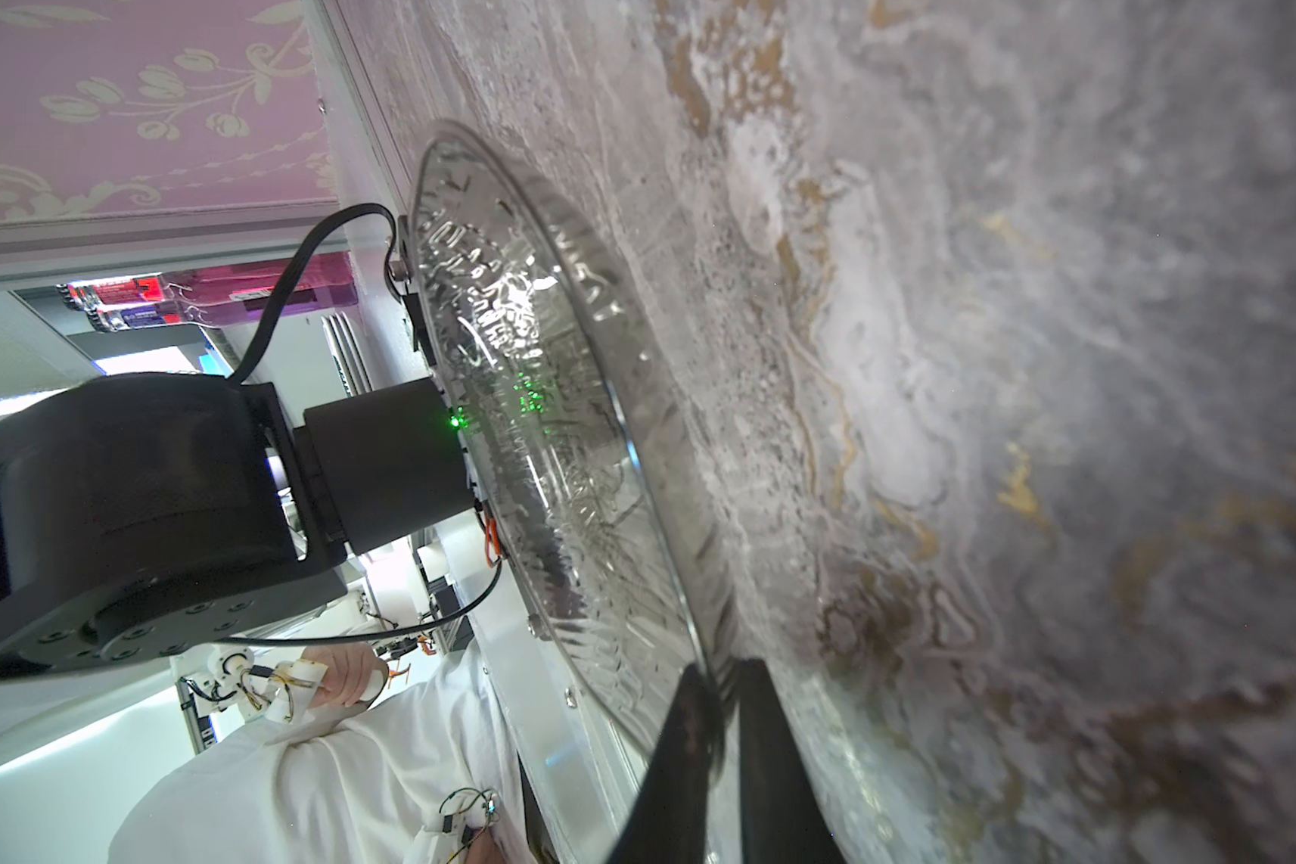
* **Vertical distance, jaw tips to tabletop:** 1.7 cm.
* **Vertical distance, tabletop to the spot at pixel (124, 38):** 9.1 cm.
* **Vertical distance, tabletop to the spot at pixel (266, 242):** 6.2 cm.
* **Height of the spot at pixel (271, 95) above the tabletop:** 2.7 cm.
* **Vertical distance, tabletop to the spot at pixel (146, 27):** 7.9 cm.
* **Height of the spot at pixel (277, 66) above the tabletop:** 2.0 cm.
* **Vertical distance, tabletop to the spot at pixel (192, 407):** 9.3 cm.
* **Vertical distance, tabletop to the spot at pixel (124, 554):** 11.3 cm.
